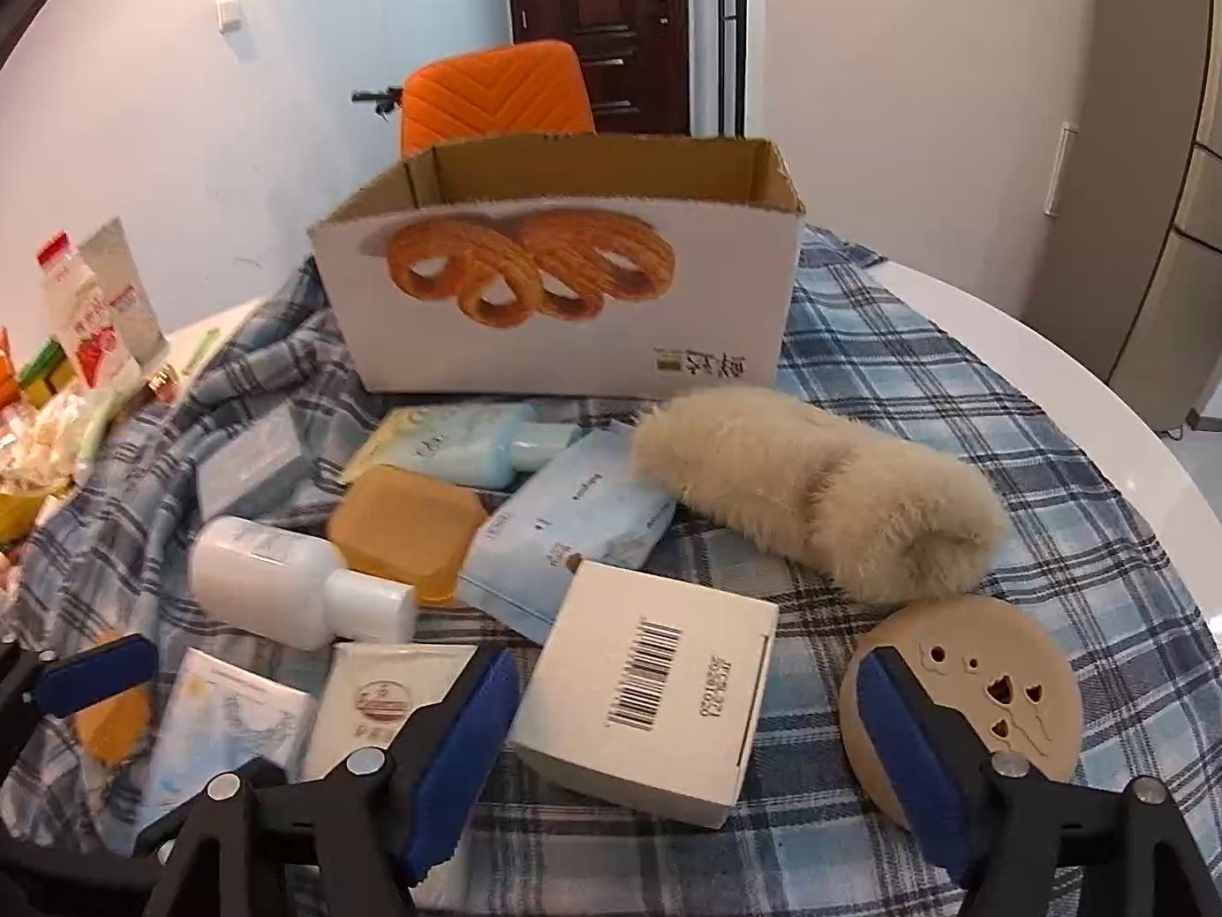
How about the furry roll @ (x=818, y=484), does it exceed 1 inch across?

Yes

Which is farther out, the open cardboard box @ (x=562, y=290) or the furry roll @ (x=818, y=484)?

open cardboard box

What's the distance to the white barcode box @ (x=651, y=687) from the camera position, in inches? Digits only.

4.4

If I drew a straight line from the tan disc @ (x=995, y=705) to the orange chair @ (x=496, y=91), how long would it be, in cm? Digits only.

113.3

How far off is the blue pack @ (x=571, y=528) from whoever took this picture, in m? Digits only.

0.159

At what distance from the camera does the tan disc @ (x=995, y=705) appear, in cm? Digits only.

13.1

